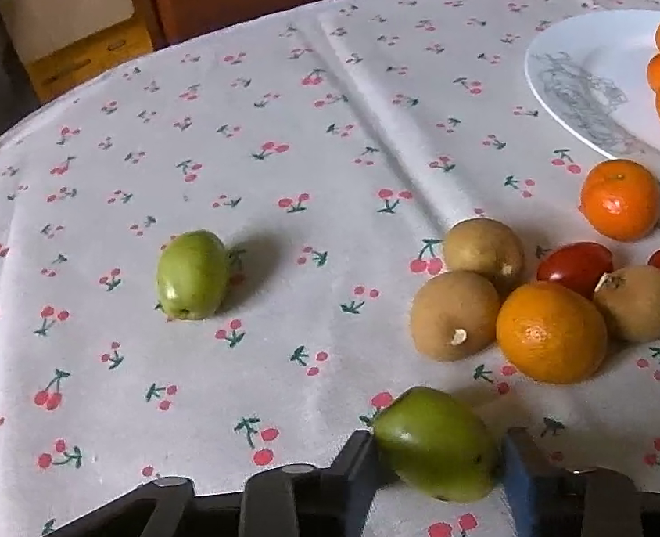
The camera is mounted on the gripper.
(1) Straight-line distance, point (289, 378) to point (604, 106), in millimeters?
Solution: 204
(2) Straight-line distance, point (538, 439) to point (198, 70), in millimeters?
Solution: 300
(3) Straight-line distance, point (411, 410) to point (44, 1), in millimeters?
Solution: 494
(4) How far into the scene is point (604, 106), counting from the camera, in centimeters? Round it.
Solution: 26
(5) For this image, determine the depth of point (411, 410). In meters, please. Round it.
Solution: 0.14
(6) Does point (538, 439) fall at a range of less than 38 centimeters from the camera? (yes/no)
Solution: Yes
